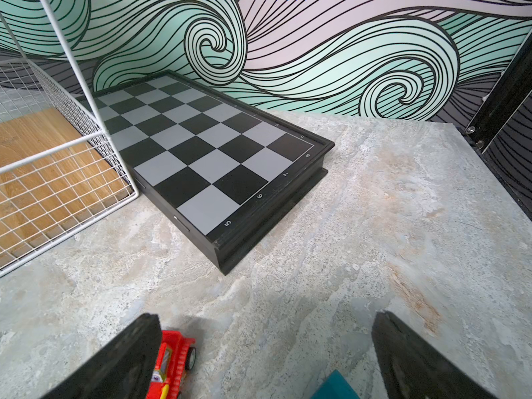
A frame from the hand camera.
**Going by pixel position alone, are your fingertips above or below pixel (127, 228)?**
below

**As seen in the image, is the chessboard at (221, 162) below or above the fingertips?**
above

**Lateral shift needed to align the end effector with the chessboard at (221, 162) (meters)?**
left 0.044 meters

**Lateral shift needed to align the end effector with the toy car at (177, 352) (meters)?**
left 0.055 meters

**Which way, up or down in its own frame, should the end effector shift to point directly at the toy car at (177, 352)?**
down

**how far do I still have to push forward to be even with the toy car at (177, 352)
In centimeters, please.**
2.7 centimeters

